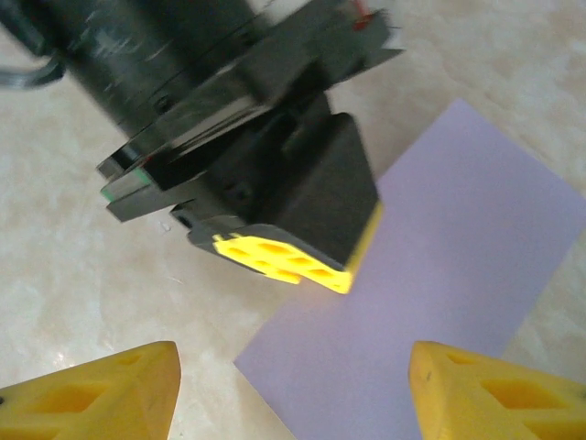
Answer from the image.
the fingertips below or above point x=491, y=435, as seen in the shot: above
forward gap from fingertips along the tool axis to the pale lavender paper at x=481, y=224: 11 cm
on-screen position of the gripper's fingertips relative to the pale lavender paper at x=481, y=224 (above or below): below
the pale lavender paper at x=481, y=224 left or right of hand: right
